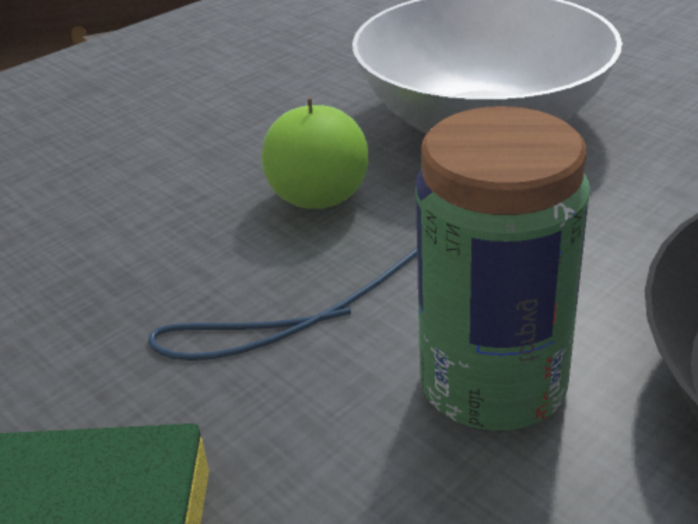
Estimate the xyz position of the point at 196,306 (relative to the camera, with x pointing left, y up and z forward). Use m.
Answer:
(0.085, -0.025, 0.505)

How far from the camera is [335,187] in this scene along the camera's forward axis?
54.5 centimetres

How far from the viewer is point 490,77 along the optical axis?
69.6 cm

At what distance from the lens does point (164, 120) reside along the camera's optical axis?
688 mm

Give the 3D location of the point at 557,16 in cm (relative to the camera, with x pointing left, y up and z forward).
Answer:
(-15.9, 18.8, 67.4)

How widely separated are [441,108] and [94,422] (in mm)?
282

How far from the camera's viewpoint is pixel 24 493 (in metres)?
0.368

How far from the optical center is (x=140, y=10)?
68.04 inches

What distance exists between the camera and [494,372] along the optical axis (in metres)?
0.388

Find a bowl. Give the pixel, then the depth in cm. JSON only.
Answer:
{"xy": [486, 55], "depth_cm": 70.0}

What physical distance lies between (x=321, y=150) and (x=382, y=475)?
21.2 centimetres

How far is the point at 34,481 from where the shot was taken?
0.373 m

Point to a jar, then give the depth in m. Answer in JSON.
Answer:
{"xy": [500, 263], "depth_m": 0.353}

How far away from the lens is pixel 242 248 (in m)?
0.547
